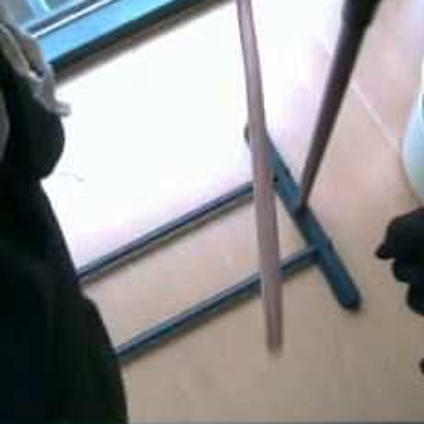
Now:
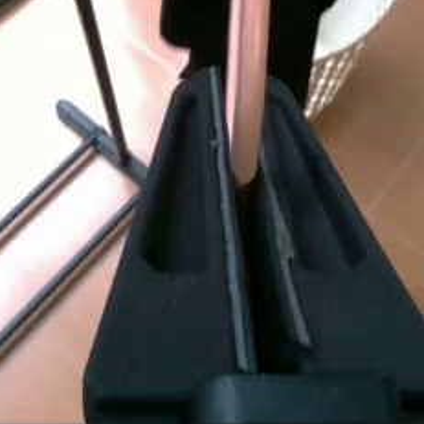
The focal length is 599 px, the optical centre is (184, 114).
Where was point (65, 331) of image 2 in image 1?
[189, 363]
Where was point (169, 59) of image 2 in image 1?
[379, 107]
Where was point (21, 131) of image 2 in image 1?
[203, 137]
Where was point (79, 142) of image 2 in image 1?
[258, 170]
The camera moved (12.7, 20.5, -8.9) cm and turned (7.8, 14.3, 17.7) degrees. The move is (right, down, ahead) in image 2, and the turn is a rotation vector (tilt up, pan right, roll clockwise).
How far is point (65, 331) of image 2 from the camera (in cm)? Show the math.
Match in image 1: (189, 363)
Lens distortion: small
With the camera's turn undone = (189, 363) rotated by (-7.8, -14.3, -17.7) degrees = (131, 477)
Parallax in y = 477 - 331 = 146 px
Pixels from centre = 477 - 114 = 363 px
Depth = (focal length * move down - pixels from centre * move ahead) / parallax = (599 * 20.5 - 363 * (-8.9)) / 146 = (12279.5 - (-3230.7)) / 146 = 15510.2 / 146 = 106.2 cm
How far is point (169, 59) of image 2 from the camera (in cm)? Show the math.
Match in image 1: (379, 107)
Lens distortion: small
With the camera's turn undone = (379, 107) rotated by (-7.8, -14.3, -17.7) degrees = (227, 152)
Parallax in y = 152 - 59 = 93 px
Pixels from centre = 152 - 114 = 38 px
Depth = (focal length * move down - pixels from centre * move ahead) / parallax = (599 * 20.5 - 38 * (-8.9)) / 93 = (12279.5 - (-338.2)) / 93 = 12617.7 / 93 = 135.7 cm
